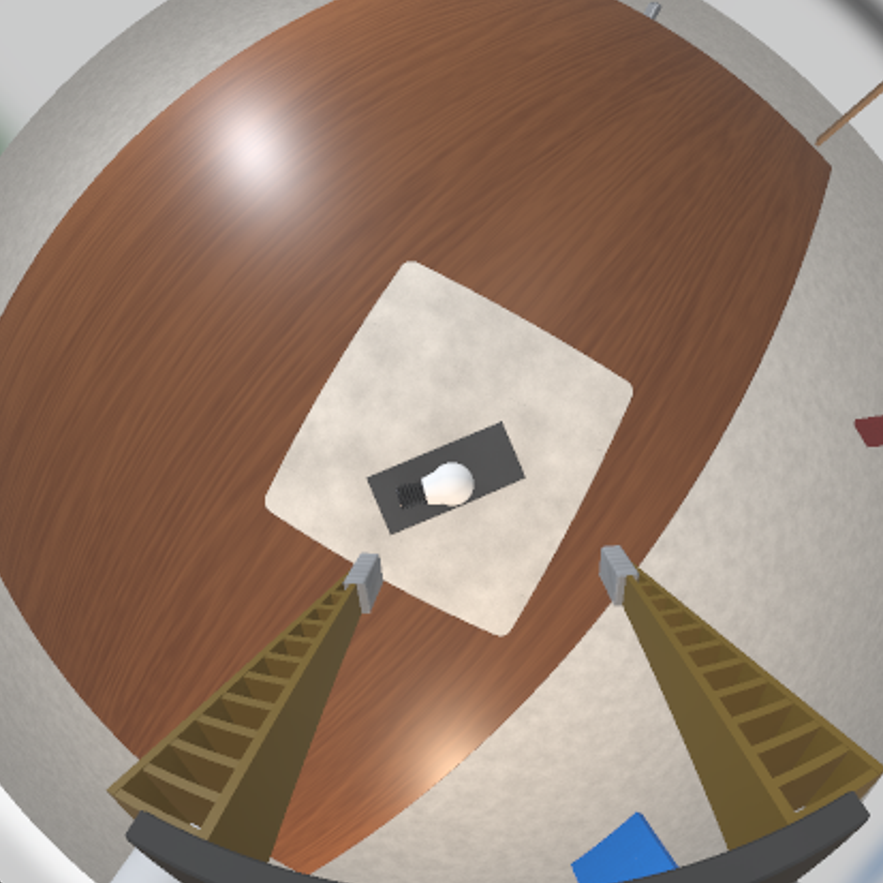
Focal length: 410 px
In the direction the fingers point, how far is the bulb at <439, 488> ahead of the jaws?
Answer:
25.1 centimeters.
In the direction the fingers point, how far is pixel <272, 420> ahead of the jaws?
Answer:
32.2 centimeters.
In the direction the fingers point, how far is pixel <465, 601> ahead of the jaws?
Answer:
28.9 centimeters.
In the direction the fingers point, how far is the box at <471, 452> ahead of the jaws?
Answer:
30.0 centimeters.
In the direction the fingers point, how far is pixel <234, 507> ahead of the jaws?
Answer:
28.7 centimeters.
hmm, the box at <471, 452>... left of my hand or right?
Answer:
Left.
